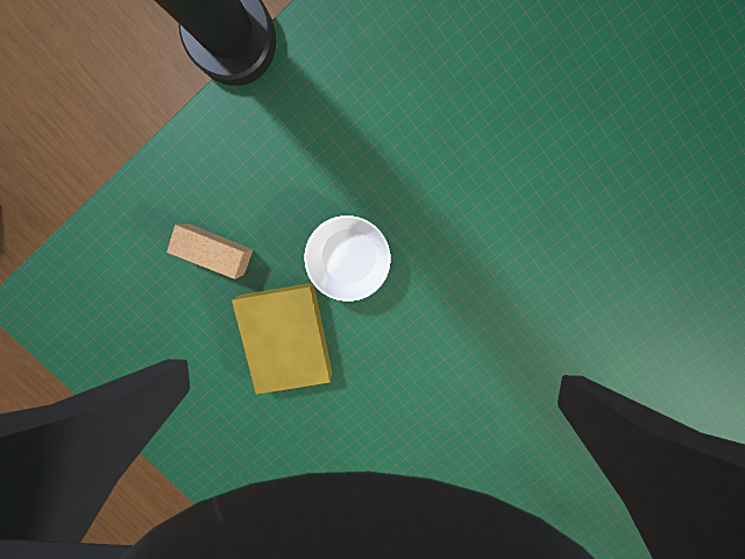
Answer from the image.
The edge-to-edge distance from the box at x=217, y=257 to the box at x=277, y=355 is 2.3 cm.
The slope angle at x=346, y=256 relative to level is 0°.
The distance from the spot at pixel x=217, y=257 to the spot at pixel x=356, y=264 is 15.0 cm.
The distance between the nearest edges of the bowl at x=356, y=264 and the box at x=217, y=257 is 6.5 cm.
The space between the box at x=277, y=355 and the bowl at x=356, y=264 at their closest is 0.8 cm.
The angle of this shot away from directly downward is 11°.
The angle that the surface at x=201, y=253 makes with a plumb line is 90°.
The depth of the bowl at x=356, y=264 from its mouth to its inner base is 2.7 cm.
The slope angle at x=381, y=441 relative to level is 0°.
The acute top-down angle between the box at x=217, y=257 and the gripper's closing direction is 21°.
